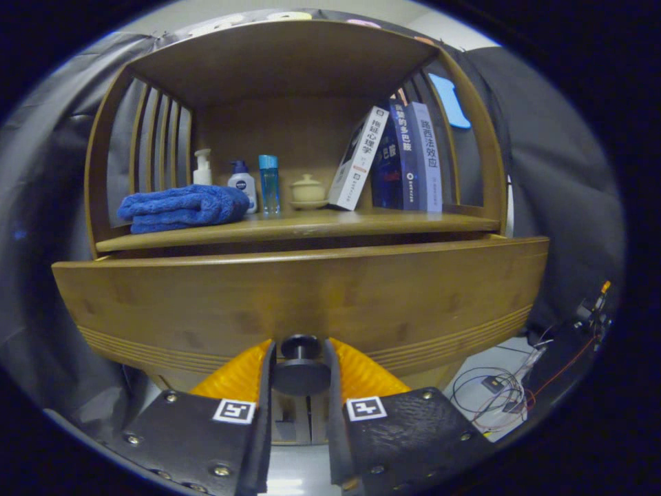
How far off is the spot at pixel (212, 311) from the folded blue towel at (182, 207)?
About 17.8 cm, straight-line.
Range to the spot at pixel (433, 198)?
About 37.2 cm from the camera.
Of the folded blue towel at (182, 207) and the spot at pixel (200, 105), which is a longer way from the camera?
It's the spot at pixel (200, 105).
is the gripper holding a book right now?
No, it's at the dark round knob on the drawer front.
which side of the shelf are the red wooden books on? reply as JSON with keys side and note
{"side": "right", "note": "the books aren't red or wooden, they have white and blue covers"}
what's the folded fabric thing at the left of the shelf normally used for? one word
Drying
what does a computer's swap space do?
It uses disk storage to hold memory pages that don't fit in RAM or aren't being actively used.
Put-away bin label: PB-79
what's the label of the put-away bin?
It's PB-79
